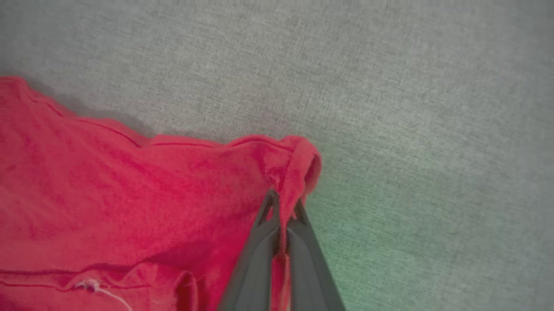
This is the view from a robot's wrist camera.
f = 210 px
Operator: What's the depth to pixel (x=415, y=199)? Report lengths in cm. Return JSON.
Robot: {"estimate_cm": 11.3}
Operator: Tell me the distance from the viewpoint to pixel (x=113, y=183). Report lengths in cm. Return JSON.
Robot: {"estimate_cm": 10.9}
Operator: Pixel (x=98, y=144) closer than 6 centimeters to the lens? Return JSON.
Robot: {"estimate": false}
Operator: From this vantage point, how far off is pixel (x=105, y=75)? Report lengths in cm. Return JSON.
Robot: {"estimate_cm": 12.0}
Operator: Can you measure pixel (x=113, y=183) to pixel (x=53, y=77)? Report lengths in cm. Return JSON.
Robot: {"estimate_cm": 8.2}
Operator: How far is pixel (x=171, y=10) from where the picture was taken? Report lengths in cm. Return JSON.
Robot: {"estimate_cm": 12.2}
